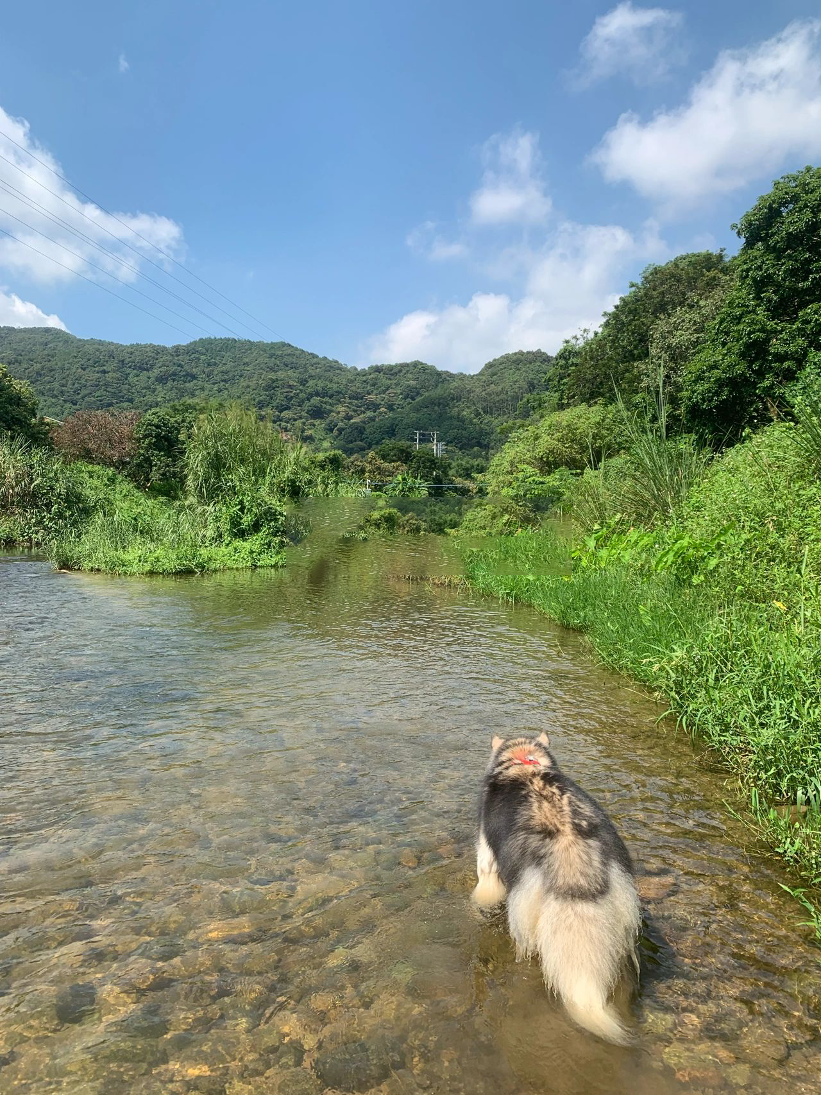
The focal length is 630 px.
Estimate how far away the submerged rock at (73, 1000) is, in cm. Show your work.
Edges: (55, 1003), (95, 1003)
Physical size ≈ 14.2 cm
Size in the image = 95 − 55 = 40 px
Depth = focal length × physical size / size in the image = 630 × 14.2 / 40 = 223.7 cm
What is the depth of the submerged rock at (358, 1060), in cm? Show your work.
Edges: (316, 1075), (400, 1057)
Physical size ≈ 27.4 cm
Size in the image = √((400 − 316)² + (1075 − 1057)²) = 86 px
Depth = focal length × physical size / size in the image = 630 × 27.4 / 86 = 200.7 cm
